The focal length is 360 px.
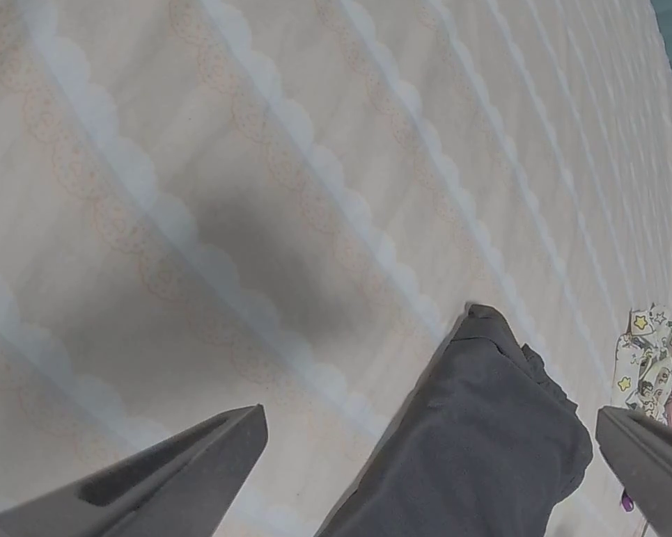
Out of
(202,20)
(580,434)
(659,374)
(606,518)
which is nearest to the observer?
(202,20)

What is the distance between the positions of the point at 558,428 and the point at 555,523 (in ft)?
0.770

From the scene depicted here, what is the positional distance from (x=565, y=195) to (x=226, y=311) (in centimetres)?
33.1

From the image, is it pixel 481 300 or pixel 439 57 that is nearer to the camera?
pixel 439 57

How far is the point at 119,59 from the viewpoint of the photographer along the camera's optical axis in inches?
5.18

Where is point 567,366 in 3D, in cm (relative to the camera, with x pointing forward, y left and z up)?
(33.9, -24.9, -11.5)

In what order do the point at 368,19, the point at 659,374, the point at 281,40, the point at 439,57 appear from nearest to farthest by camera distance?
the point at 281,40
the point at 368,19
the point at 439,57
the point at 659,374

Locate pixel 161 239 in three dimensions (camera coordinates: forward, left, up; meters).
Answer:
(0.151, 0.074, 0.011)

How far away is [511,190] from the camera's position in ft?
0.872

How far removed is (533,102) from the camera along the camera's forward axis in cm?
27.8

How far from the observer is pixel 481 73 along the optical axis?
0.787 feet

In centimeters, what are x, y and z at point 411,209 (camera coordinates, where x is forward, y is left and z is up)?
(21.6, -4.6, 3.7)

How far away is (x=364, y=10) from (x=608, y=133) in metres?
0.404

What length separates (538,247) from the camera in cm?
29.2

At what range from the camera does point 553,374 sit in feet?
1.061

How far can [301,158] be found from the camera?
0.179 meters

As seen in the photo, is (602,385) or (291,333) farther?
(602,385)

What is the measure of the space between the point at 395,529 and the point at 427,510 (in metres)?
0.026

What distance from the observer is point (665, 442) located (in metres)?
0.051

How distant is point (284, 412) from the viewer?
0.184 metres

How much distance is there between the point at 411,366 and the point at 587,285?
0.276m

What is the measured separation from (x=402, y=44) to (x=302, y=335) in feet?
0.606

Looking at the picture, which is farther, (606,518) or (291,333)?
(606,518)
